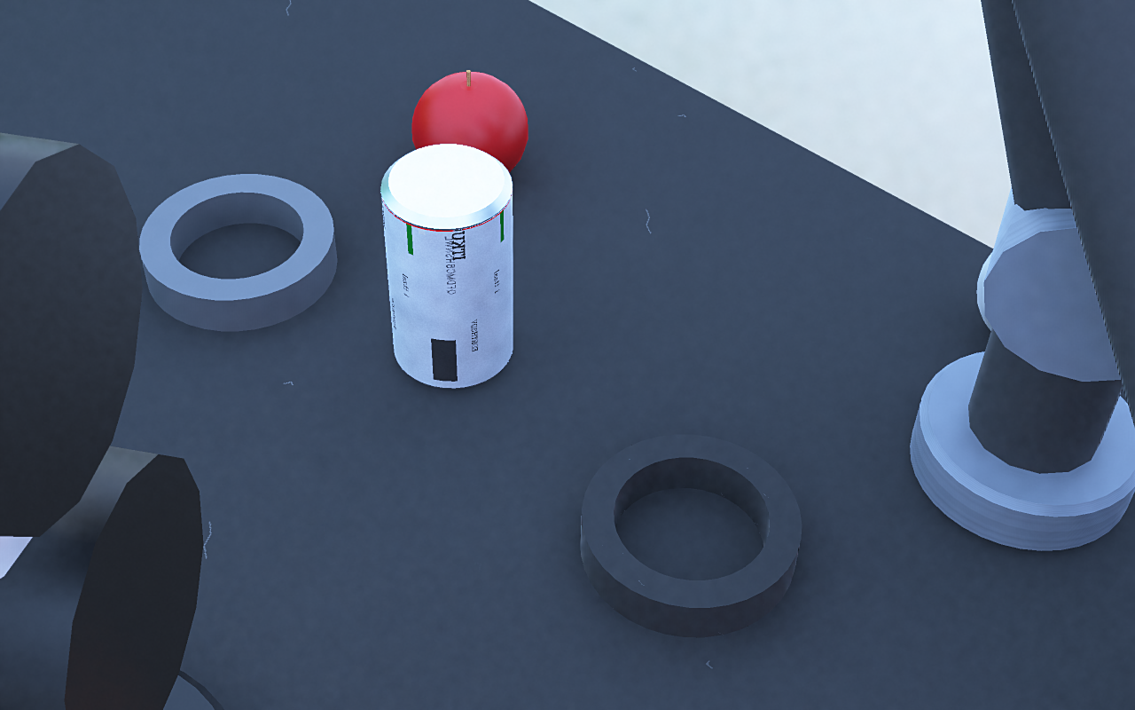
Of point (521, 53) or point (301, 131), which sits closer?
point (301, 131)

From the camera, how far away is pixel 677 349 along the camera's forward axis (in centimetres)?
86.1

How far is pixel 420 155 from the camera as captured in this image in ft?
2.565

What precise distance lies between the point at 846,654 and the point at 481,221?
0.889ft

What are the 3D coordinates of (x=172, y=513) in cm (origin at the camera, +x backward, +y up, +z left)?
(-52.9, -5.5, 13.6)

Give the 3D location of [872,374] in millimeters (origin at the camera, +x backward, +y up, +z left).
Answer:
(-851, -11, -169)

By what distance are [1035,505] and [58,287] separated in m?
0.498

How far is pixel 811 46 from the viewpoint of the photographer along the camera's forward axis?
1413mm

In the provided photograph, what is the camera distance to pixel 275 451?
0.802 metres

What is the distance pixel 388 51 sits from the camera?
3.470ft

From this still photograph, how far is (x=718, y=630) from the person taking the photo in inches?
28.52

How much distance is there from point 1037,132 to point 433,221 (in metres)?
0.285

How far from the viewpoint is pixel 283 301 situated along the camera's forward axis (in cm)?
85.9

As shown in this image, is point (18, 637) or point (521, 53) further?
point (521, 53)

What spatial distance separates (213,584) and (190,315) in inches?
7.17

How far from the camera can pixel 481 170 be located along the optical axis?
2.541 feet
